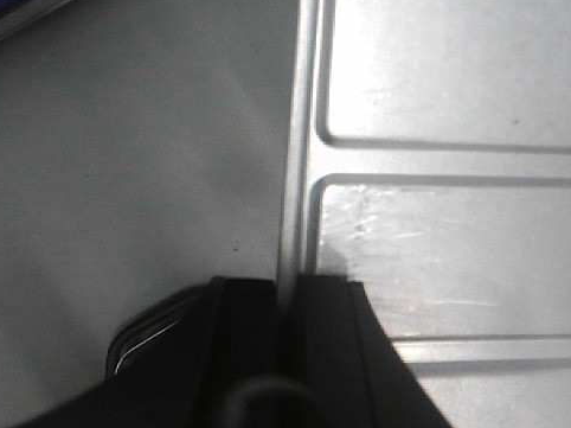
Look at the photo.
how far away is the spot at (568,326) from the camera in this shot
=> approx. 15.1 cm
In this picture, how far from the camera is the spot at (270,407)?
=> approx. 8.1 cm
how far away is the spot at (282,359) from the spot at (296,423)
=> approx. 2.5 cm
